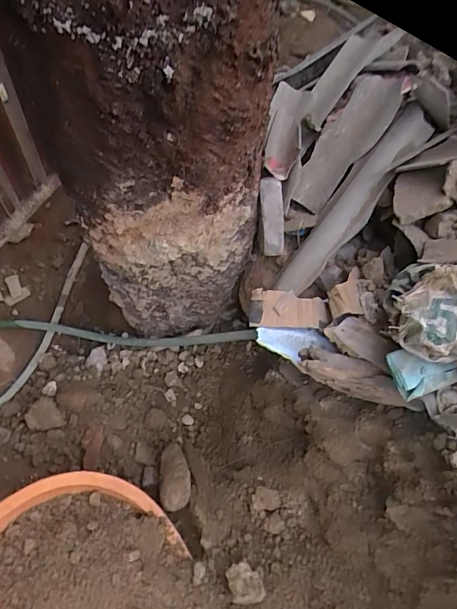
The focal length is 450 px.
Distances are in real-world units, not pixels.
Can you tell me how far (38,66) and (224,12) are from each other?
0.214 m

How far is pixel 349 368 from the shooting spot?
23.56 inches

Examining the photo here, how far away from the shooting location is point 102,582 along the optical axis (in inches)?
28.24

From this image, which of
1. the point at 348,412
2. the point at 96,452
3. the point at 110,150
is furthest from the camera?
the point at 96,452

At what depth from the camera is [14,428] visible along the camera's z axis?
97.3cm

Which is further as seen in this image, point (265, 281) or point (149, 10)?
point (265, 281)

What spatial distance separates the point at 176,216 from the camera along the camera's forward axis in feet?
2.142

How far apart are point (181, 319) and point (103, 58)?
1.891 ft

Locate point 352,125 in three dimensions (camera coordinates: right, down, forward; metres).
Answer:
(0.205, -0.296, 0.736)

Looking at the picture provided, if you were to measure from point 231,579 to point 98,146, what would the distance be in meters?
0.675

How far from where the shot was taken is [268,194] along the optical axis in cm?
71.4

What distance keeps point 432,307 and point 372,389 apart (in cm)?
14.5

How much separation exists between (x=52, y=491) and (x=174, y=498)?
8.63 inches

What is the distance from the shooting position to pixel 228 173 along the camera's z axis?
61.9 centimetres

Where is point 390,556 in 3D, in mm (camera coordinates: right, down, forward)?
(228, 355, 628)

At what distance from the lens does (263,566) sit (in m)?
0.737

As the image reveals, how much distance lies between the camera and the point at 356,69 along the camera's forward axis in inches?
31.29

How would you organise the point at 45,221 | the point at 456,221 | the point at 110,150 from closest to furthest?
the point at 110,150 → the point at 456,221 → the point at 45,221

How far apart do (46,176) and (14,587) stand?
89.9 cm

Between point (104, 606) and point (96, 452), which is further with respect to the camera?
point (96, 452)

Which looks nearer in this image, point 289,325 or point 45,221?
point 289,325

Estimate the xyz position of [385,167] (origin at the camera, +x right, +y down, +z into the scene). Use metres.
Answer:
(0.248, -0.216, 0.703)

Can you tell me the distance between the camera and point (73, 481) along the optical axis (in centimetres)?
80.3
